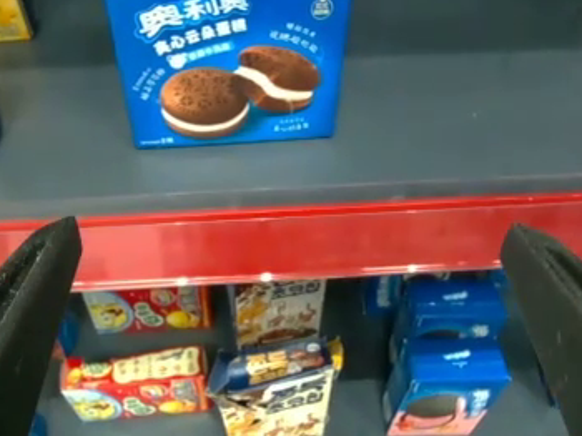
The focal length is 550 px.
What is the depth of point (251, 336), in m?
0.61
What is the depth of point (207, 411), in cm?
60.1
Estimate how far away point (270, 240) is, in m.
0.26
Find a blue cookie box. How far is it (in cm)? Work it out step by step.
Position in the image: (226, 50)
Opposite edges: (117, 56), (343, 56)
Span in the image = 343 - 117 = 226 px
Real span ≈ 10.1 cm
Distance = focal length × real span / span in the image = 550 × 10.1 / 226 = 24.6 cm
